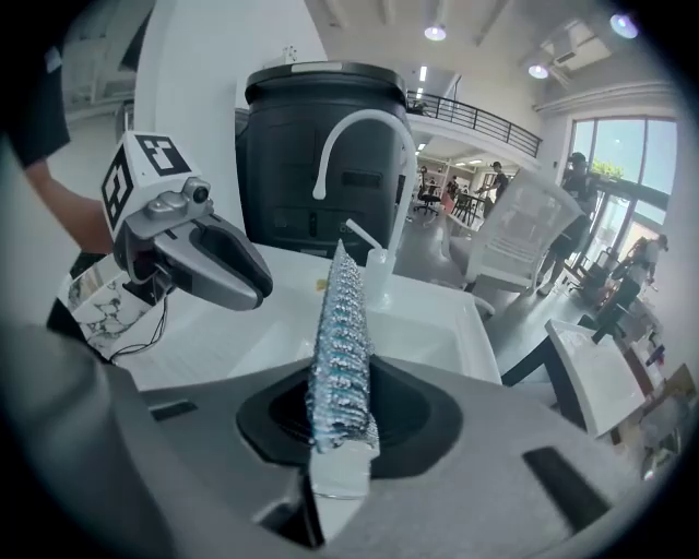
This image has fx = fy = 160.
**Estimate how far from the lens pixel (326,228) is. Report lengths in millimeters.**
approximately 556 millimetres

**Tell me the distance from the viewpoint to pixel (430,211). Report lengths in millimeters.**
approximately 3974 millimetres

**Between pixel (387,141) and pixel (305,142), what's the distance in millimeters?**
approximately 242 millimetres

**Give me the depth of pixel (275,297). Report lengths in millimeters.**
approximately 402 millimetres

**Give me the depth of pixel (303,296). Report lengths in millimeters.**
approximately 385 millimetres

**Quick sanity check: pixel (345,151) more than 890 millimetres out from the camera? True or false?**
false

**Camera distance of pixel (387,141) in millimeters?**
approximately 402 millimetres

